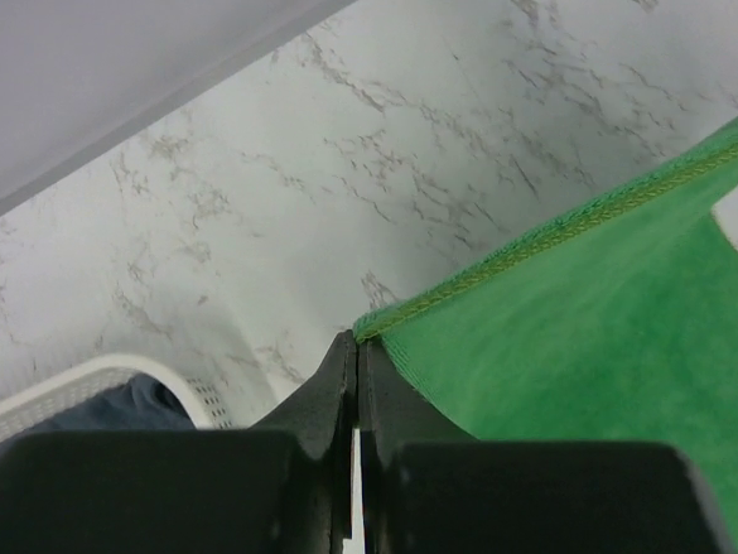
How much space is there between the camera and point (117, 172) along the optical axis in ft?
1.515

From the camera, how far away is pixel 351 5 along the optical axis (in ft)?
1.427

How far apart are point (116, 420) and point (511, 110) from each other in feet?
1.396

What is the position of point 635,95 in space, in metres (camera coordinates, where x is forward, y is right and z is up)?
(0.394, 0.212, 0.145)

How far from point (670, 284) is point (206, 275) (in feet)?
1.174

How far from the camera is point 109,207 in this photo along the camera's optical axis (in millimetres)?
461

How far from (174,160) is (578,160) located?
13.87 inches

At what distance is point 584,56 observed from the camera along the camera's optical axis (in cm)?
40.1

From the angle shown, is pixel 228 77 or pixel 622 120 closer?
pixel 622 120

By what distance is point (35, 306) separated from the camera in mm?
468

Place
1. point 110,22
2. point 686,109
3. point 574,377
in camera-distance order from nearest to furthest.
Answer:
point 574,377 < point 110,22 < point 686,109

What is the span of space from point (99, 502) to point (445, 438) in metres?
0.053

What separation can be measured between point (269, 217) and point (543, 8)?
0.290m

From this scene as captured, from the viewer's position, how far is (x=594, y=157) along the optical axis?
0.396 metres

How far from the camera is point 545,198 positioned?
0.400 metres

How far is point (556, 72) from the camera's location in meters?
0.404

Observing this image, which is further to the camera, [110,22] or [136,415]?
[136,415]

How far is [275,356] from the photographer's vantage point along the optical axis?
0.428m

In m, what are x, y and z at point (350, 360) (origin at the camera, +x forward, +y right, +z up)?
(0.116, -0.004, -0.020)

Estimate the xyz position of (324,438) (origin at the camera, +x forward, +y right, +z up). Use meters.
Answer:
(0.073, -0.007, -0.024)

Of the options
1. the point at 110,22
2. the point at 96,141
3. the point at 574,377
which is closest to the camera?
the point at 574,377

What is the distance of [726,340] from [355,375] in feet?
0.945

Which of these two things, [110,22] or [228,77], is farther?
[228,77]
